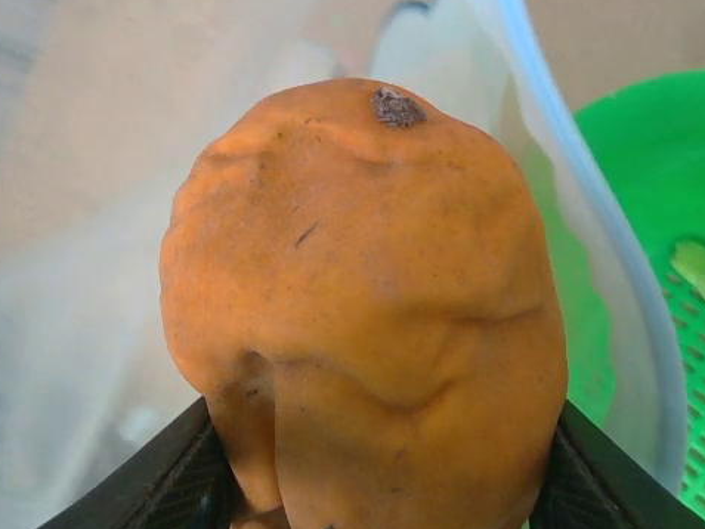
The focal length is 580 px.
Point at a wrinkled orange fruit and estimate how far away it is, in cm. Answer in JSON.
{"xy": [365, 316], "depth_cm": 6.9}
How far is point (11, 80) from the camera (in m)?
0.55
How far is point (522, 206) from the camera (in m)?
0.08
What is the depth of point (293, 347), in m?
0.07
